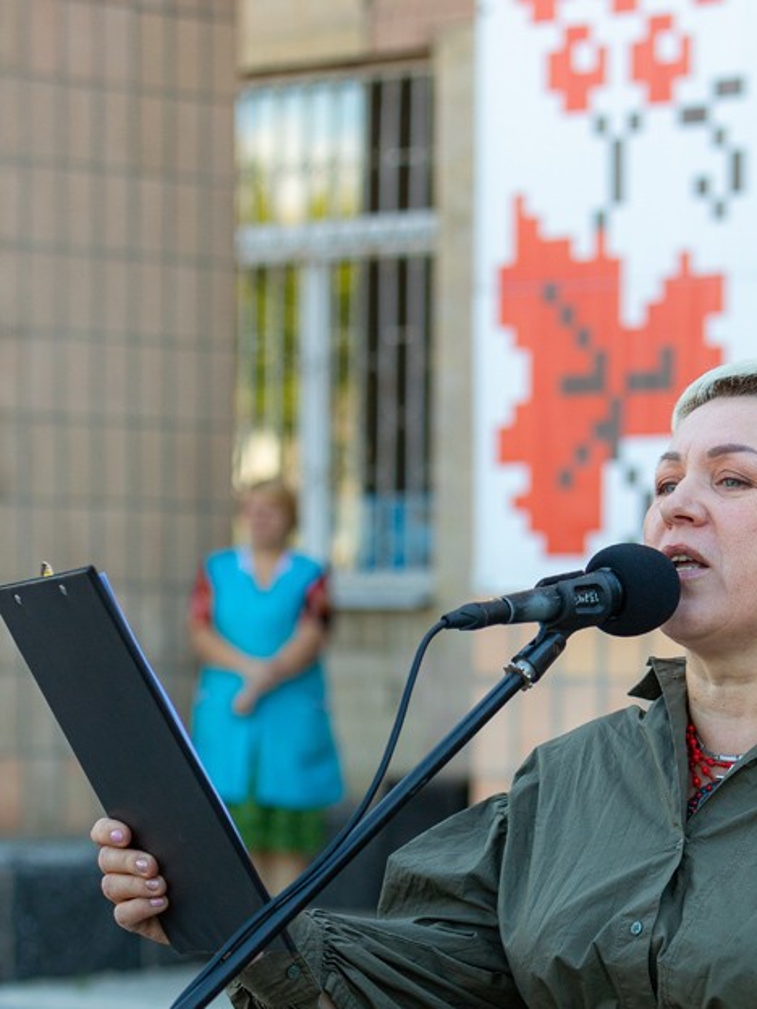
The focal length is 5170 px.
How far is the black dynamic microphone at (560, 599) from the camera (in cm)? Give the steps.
Edge pixels: (442, 617), (671, 617)
Actual size across the line of sight ≈ 21.1 cm
Size in the image = 671 − 442 = 229 px
Depth = focal length × actual size ÷ size in the image = 5170 × 21.1 ÷ 229 = 476.4 cm
